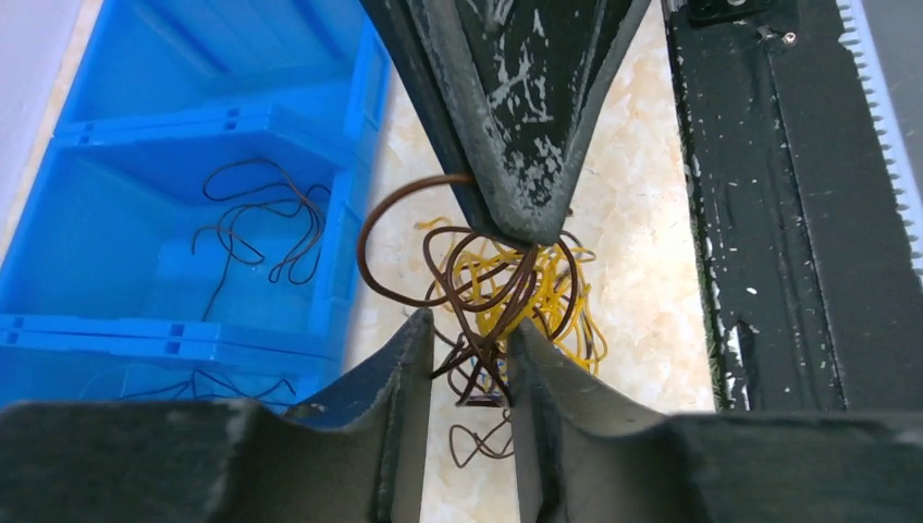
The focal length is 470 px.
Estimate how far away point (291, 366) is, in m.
0.30
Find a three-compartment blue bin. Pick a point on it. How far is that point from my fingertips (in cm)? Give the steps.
Where the fingertips would meet: pixel (469, 323), depth ≈ 14.9 cm
Three-compartment blue bin: pixel (219, 82), depth ≈ 49.7 cm
Ahead = object depth - fingertip depth = 49.7 - 14.9 = 34.8 cm
Right of the fingertips ≈ -26.6 cm
Down from the fingertips ≈ -21.0 cm
Straight-line distance = sqrt(ahead^2 + right^2 + down^2) = sqrt(34.8^2 + (-26.6)^2 + (-21.0)^2) = 48.6 cm
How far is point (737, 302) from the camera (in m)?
0.31
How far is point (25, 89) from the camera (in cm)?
57.3
